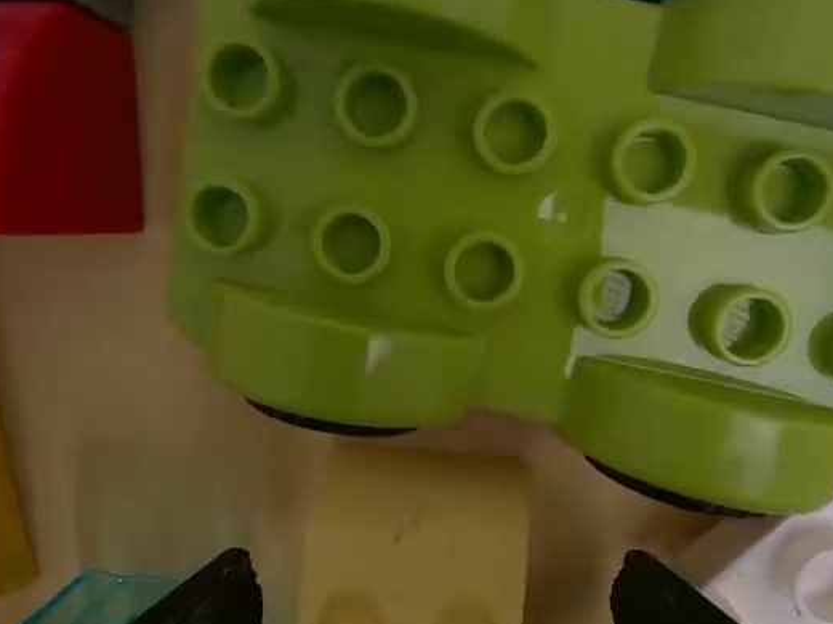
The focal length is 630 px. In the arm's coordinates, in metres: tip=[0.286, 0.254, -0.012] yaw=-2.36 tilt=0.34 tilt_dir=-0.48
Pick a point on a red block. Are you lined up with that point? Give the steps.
Red block: pixel (20, 88)
Where the gripper would land: (433, 586)
Gap right in the image ≈ -0.047 m
Gap up in the image ≈ 0.069 m
Image right, in the arm's axes = (cos(yaw), sin(yaw)) = (cos(-2.36), sin(-2.36)) = (-0.710, -0.704)
Image up, in the arm's axes = (-sin(yaw), cos(yaw)) = (0.704, -0.710)
Move = gap right × image right + gap up × image up = -0.047 × (-0.710, -0.704) + 0.069 × (0.704, -0.710) = (0.082, -0.016) m
Goal = tip + move = (0.286, 0.254) + (0.082, -0.016) = (0.368, 0.238) m
Distance to move = √(0.082² + (-0.016)²) = 0.084 m
Lined up (within 0.02 m)? 0.084 ≥ 0.02, so no
